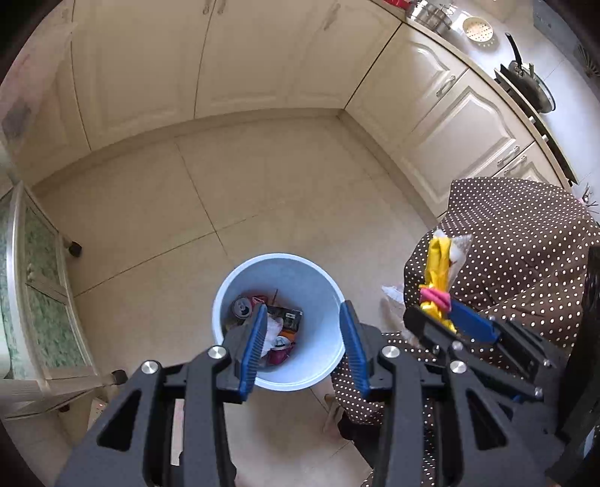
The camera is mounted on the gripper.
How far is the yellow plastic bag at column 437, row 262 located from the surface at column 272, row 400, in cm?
About 55.0 cm
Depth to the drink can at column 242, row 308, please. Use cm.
About 51.9 cm
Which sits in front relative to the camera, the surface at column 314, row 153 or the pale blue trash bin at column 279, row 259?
The pale blue trash bin at column 279, row 259
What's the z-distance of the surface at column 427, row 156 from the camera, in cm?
About 91.8 cm
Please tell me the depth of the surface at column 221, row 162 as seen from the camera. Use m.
About 0.779 m
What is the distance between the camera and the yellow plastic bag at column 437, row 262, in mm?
About 199 mm
